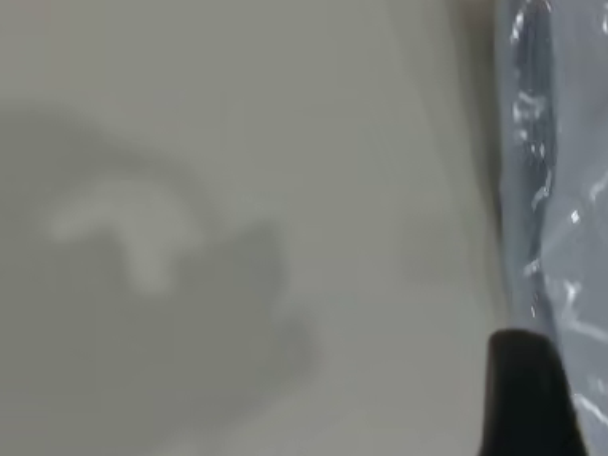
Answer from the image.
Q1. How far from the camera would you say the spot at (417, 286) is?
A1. About 35.7 cm.

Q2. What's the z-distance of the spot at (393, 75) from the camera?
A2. About 35.7 cm.

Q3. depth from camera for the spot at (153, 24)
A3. About 33.1 cm.

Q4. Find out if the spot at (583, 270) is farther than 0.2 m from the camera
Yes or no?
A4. Yes.

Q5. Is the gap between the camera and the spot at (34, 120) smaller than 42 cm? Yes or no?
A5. Yes.

